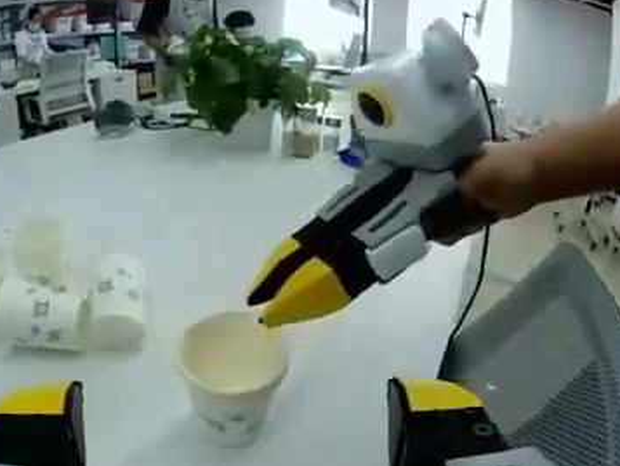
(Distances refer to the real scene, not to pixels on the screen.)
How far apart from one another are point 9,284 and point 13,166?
0.651m

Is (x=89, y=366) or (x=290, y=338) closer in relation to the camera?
(x=89, y=366)

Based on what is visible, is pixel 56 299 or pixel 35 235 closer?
pixel 56 299

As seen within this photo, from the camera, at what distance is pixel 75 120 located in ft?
8.200

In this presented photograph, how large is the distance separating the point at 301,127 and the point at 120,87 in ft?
8.815

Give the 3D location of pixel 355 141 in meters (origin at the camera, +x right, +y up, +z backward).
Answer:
(0.112, 0.214, -0.857)

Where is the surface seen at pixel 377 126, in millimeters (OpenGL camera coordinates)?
(42, 63, -213)

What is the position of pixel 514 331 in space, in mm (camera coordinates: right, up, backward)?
(208, -97, -316)

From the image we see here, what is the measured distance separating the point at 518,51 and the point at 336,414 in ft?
19.205

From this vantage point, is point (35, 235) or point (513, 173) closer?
point (513, 173)

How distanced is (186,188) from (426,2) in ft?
18.737

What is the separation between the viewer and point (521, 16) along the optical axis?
411.9 centimetres

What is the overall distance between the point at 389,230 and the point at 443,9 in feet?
19.409

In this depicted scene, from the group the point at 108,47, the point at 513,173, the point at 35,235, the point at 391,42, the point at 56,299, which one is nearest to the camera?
the point at 513,173

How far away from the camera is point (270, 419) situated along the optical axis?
0.918 ft

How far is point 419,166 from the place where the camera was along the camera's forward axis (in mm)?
212

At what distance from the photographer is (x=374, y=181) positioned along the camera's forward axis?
0.777ft

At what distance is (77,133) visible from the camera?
0.948 metres

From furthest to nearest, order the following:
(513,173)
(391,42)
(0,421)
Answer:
(391,42) > (513,173) > (0,421)

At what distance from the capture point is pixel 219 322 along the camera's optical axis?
25.2 cm

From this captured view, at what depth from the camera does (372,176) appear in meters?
0.244

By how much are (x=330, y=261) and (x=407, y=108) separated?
9.4 cm

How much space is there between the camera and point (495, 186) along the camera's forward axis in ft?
0.687
